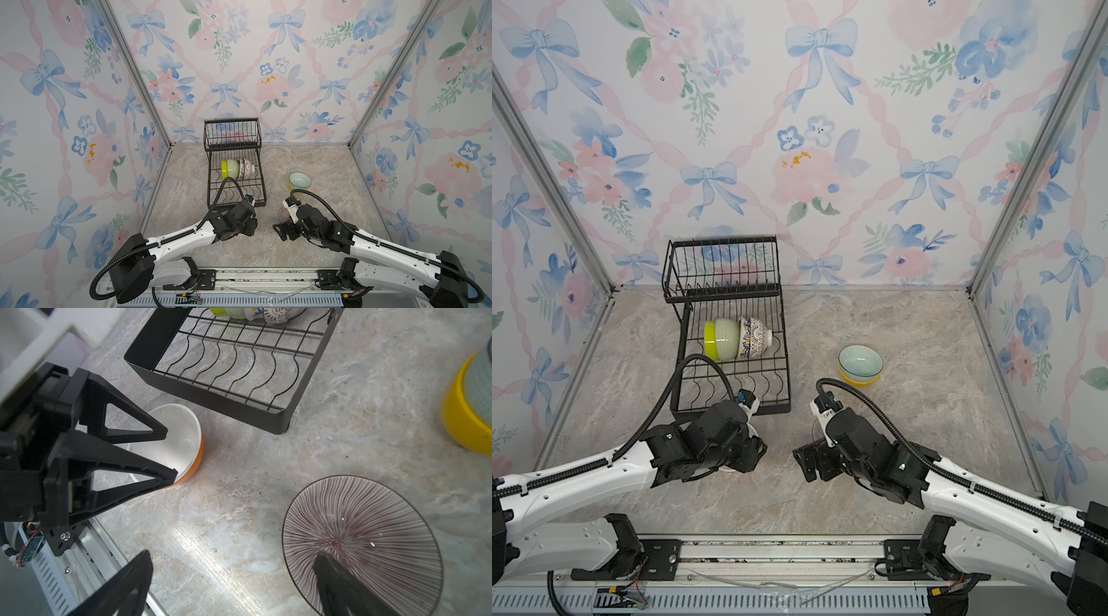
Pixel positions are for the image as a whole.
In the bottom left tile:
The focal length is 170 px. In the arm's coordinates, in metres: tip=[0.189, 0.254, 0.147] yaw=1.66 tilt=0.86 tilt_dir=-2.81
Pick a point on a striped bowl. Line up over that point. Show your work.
Striped bowl: pixel (362, 543)
Spot straight below the gripper: (264, 545)
Offset right in the picture ≈ 0.108 m
Offset up in the picture ≈ 0.004 m
Picture right, in the arm's axes = (cos(yaw), sin(yaw)) = (cos(1.66), sin(1.66)) = (-0.089, 0.996)
Picture up, in the arm's axes = (-sin(yaw), cos(yaw)) = (-0.996, -0.089)
Move = offset right × picture right + offset up × picture up = 0.108 × (-0.089, 0.996) + 0.004 × (-0.996, -0.089) = (-0.014, 0.107) m
Target = tip + move = (0.189, 0.254) + (-0.014, 0.107) = (0.175, 0.361) m
Distance to move = √((-0.014)² + 0.107²) = 0.108 m
Lined up before moving (within 0.02 m)? 0.108 ≥ 0.02, so no
